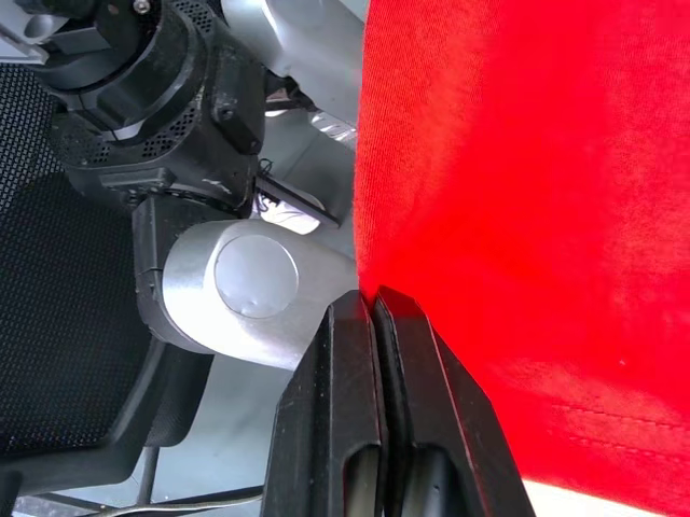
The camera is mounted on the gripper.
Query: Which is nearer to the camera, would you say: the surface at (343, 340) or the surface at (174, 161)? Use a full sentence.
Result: Out of the surface at (343, 340) and the surface at (174, 161), closest to the camera is the surface at (343, 340).
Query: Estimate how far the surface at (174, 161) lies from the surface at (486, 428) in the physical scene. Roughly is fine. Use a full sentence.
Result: A straight line from the surface at (486, 428) to the surface at (174, 161) would be 19 cm long.
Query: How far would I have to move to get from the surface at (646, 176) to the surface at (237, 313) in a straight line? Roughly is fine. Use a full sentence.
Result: Measured in 3D, the distance from the surface at (646, 176) to the surface at (237, 313) is 20 cm.
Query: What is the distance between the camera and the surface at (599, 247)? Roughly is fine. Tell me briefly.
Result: The depth of the surface at (599, 247) is 10 cm.
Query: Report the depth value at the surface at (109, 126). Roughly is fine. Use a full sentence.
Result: Looking through the camera, the surface at (109, 126) is about 19 cm away.
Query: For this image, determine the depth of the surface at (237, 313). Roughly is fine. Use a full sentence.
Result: The picture puts the surface at (237, 313) at a depth of 24 cm.
